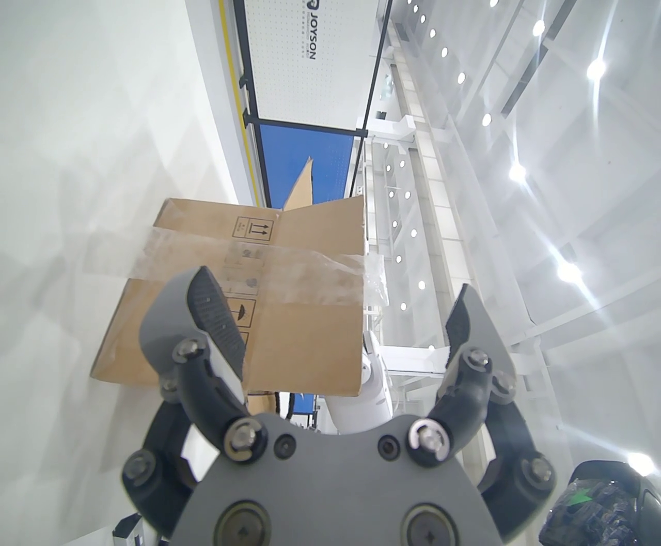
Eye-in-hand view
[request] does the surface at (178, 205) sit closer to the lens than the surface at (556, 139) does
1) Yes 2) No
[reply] 1
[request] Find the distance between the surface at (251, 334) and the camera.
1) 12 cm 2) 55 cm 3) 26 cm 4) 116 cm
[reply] 3
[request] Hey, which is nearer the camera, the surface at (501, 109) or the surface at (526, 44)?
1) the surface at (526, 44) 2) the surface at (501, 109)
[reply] 1
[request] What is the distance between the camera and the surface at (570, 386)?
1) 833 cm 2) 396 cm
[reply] 2
